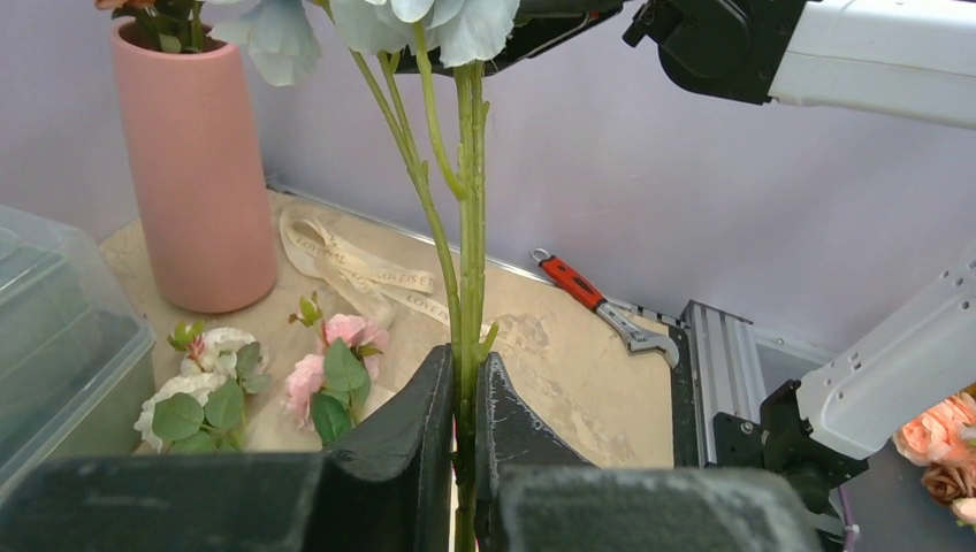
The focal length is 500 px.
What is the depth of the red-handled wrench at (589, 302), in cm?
68.3
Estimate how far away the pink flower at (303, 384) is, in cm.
43.8
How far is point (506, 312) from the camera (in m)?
0.65
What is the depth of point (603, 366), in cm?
62.3
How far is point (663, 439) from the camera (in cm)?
56.2
